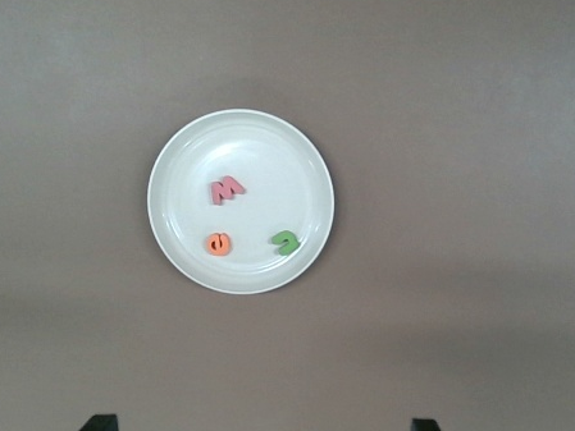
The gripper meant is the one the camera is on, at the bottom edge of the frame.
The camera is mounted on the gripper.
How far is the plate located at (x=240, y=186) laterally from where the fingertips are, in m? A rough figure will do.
0.05 m left.
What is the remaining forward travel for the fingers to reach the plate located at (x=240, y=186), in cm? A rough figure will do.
~39 cm.
